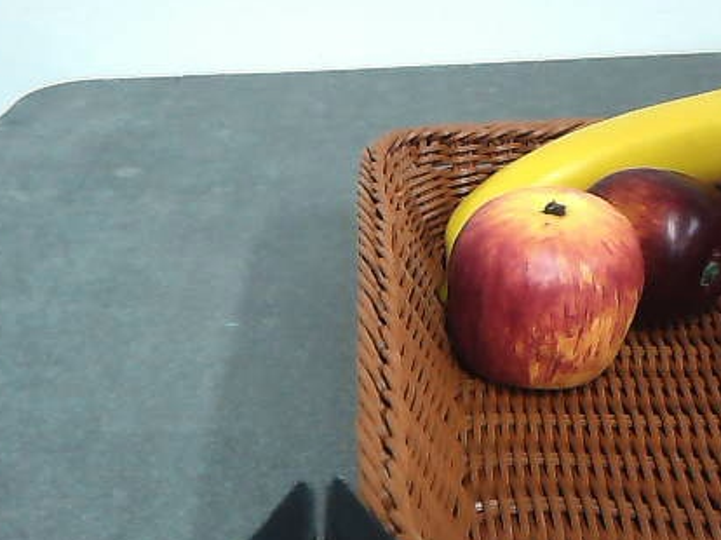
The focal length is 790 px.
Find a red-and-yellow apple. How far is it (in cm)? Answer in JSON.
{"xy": [545, 269], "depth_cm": 27.0}
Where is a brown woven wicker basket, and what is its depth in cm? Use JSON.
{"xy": [659, 518], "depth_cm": 25.5}
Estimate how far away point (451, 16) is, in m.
0.665
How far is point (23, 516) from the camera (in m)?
0.280
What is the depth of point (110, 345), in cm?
36.3
